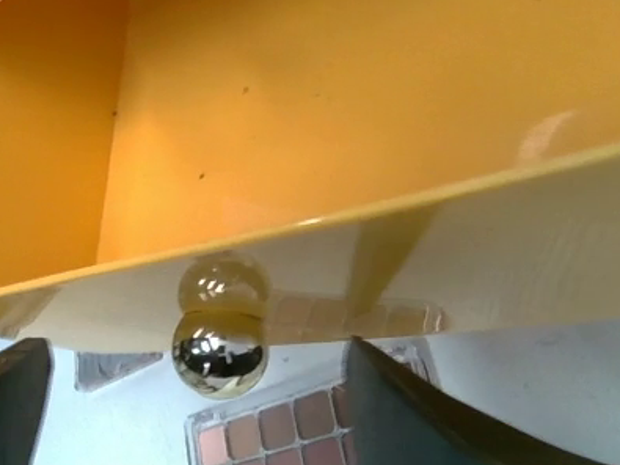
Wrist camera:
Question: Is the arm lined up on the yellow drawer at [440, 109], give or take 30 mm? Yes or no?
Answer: No.

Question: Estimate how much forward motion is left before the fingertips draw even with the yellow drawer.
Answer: Around 59 mm.

